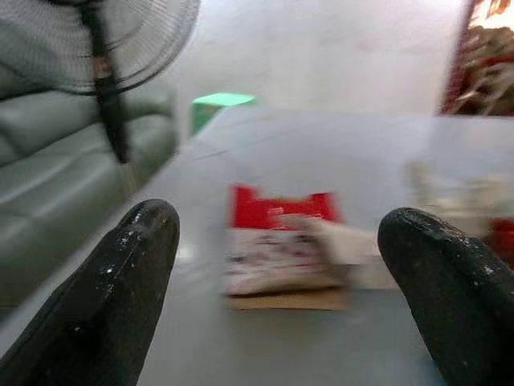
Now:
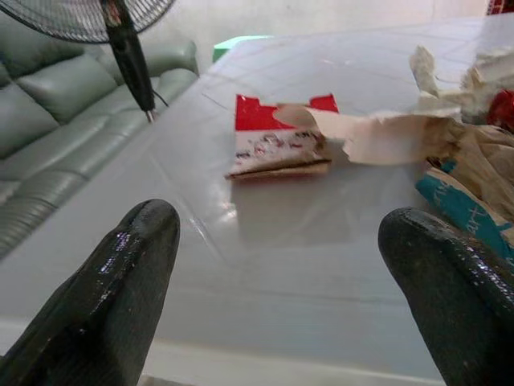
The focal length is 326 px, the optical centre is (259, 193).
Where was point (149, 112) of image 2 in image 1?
[127, 166]
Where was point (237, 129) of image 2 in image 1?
[233, 224]
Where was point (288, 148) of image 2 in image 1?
[290, 257]
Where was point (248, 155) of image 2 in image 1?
[245, 261]
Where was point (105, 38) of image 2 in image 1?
[92, 89]
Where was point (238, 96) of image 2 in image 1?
[234, 186]
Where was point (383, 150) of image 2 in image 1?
hidden
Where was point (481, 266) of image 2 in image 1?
on the gripper
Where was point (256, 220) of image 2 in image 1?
[261, 361]
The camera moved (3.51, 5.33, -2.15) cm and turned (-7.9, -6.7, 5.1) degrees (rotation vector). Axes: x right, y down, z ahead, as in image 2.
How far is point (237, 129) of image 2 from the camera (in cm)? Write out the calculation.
Match in image 1: (233, 224)
Lens distortion: small
With the camera's turn undone = (233, 224) rotated by (7.9, 6.7, -5.1) degrees = (272, 179)
Parallax in y = 179 − 129 = 50 px
Pixels from centre = 179 − 193 = -14 px
Depth = (focal length × move down − pixels from centre × move ahead) ÷ parallax = (326 × 5.33 − (-14) × (-2.15)) ÷ 50 = (1737.58 − 30.1) ÷ 50 = 1707.48 ÷ 50 = 34.1 cm
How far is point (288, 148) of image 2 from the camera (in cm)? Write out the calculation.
Match in image 1: (290, 257)
Lens distortion: small
With the camera's turn undone = (290, 257) rotated by (7.9, 6.7, -5.1) degrees = (332, 207)
Parallax in y = 207 − 148 = 59 px
Pixels from centre = 207 − 193 = 14 px
Depth = (focal length × move down − pixels from centre × move ahead) ÷ parallax = (326 × 5.33 − 14 × (-2.15)) ÷ 59 = (1737.58 − (-30.1)) ÷ 59 = 1767.68 ÷ 59 = 30.0 cm
